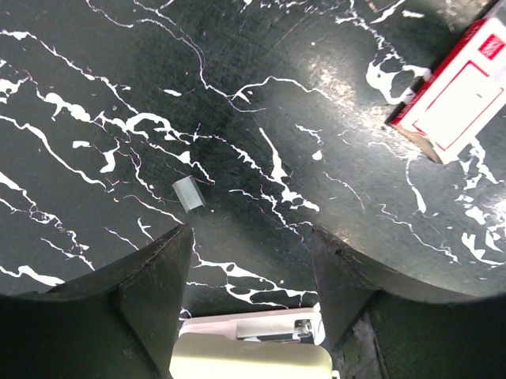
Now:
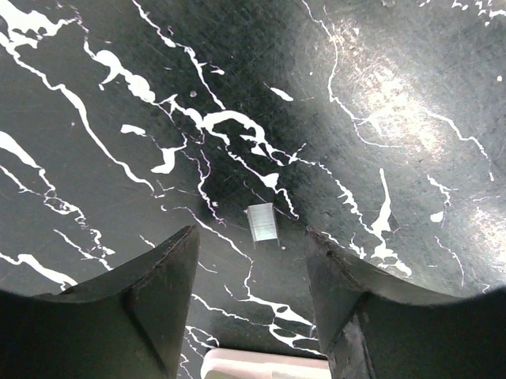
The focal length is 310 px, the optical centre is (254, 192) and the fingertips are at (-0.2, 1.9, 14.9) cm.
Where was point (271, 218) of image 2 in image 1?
[195, 187]
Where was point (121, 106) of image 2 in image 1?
[69, 129]
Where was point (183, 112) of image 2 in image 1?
[111, 122]
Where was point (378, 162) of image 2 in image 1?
[256, 124]
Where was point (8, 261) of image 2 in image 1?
[11, 276]
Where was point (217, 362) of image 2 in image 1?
[189, 327]
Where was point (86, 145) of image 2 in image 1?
[51, 164]
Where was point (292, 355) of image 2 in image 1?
[254, 311]
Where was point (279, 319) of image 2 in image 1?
[231, 277]
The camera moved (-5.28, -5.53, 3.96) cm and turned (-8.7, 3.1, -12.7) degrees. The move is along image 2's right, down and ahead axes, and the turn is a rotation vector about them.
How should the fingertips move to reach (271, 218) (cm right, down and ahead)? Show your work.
Match in image 1: (195, 187)
Lens distortion: small
Corrected for the turn = (195, 187) rotated by (8.7, -3.1, 12.7) degrees = (184, 124)
Disparity in y = 124 - 218 = -94 px
Pixels from centre = 124 - 192 = -68 px
Depth = (focal length * move down - pixels from centre * move ahead) / disparity = (310 * (-5.53) - (-68) * 3.96) / (-94) = (-1714.3 - (-269.28)) / (-94) = -1445.02 / (-94) = 15.4 cm
Right of the camera = (x - centre x) * depth / focal length = (271 - 254) * 15.4 / 310 = 0.8 cm
Down from the camera = (y - centre y) * depth / focal length = (218 - 192) * 15.4 / 310 = 1.3 cm
Offset = (right, down, depth) - fingertips = (0.8, 1.3, 15.4) - (-0.2, 1.9, 14.9) = (1.0, -0.6, 0.5) cm
Between the fingers? maybe
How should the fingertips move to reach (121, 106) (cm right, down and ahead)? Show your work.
Match in image 1: (69, 129)
Lens distortion: small
Corrected for the turn = (69, 129) rotated by (8.7, -3.1, 12.7) degrees = (60, 30)
Disparity in y = 30 - 106 = -76 px
Pixels from centre = 30 - 192 = -162 px
Depth = (focal length * move down - pixels from centre * move ahead) / disparity = (310 * (-5.53) - (-162) * 3.96) / (-76) = (-1714.3 - (-641.52)) / (-76) = -1072.78 / (-76) = 14.1 cm
Right of the camera = (x - centre x) * depth / focal length = (121 - 254) * 14.1 / 310 = -6.0 cm
Down from the camera = (y - centre y) * depth / focal length = (106 - 192) * 14.1 / 310 = -3.9 cm
Offset = (right, down, depth) - fingertips = (-6.0, -3.9, 14.1) - (-0.2, 1.9, 14.9) = (-5.8, -5.8, -0.8) cm
Between the fingers? no
